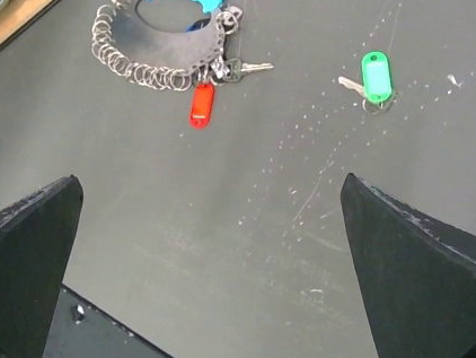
Input: To get the thin green tag at (376,67) sliding away from the silver key at (236,69), which side of it do I hit, left or right, camera view?
Output: left
Input: Someone faces the lens and wants the red tag at (203,98). Starting from the thin green tag at (376,67), which way should they reach, their right or left?
Output: right
